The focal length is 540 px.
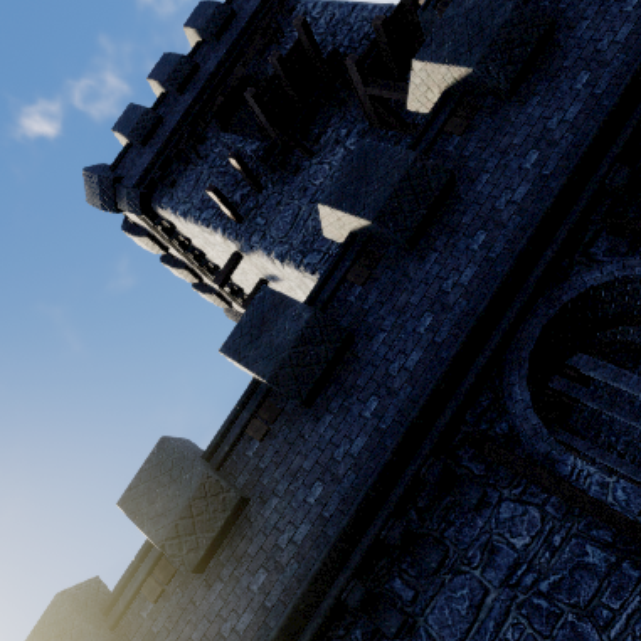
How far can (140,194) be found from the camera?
20.6m

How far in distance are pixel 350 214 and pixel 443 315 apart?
229 centimetres

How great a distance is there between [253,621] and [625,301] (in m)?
7.21

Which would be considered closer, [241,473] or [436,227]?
[241,473]

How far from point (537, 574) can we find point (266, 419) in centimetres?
441

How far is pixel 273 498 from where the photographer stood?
7.83 meters

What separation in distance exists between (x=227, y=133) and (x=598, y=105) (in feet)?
46.8

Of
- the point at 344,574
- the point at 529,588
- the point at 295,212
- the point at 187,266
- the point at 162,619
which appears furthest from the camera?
the point at 187,266

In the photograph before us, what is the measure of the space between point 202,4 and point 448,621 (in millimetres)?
24080

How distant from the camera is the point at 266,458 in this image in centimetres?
820

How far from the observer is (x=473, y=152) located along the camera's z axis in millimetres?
9200

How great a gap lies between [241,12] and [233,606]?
22.2 m

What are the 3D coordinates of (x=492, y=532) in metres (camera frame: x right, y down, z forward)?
(2.28, 2.83, 6.87)

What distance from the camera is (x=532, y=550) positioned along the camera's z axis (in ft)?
21.6

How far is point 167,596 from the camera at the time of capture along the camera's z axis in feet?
25.6

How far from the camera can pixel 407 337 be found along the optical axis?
8.15 meters

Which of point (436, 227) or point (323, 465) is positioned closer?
point (323, 465)

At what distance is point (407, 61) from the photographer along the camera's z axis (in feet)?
58.7

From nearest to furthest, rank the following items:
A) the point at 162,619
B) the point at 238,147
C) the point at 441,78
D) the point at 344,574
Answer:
1. the point at 344,574
2. the point at 162,619
3. the point at 441,78
4. the point at 238,147

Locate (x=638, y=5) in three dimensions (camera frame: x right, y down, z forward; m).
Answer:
(4.88, -4.75, 9.16)

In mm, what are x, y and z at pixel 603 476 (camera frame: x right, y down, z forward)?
(3479, 1948, 6504)

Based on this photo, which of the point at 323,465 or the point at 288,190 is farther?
the point at 288,190

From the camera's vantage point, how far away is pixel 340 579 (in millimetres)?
6962
